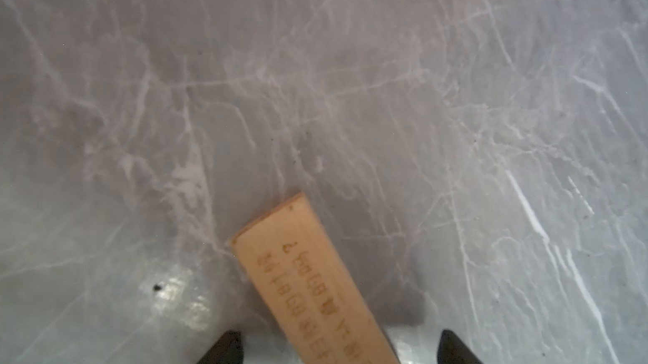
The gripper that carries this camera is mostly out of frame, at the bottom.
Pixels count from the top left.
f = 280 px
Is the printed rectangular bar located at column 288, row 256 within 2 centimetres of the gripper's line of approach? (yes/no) No
